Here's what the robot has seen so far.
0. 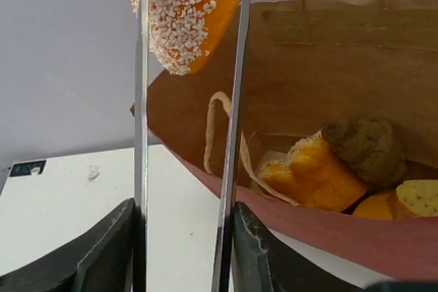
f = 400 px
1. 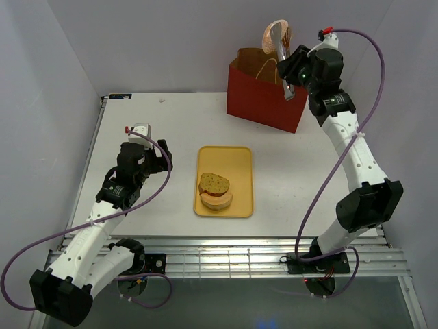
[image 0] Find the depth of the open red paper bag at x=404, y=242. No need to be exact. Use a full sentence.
Along the camera's viewing axis, the open red paper bag at x=404, y=242 is 264mm out.
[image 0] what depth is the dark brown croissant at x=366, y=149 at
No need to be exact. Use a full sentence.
The camera depth at the dark brown croissant at x=366, y=149 is 399mm.
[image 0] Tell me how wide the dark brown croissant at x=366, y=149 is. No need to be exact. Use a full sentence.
Width-wise, the dark brown croissant at x=366, y=149 comes in at 82mm.
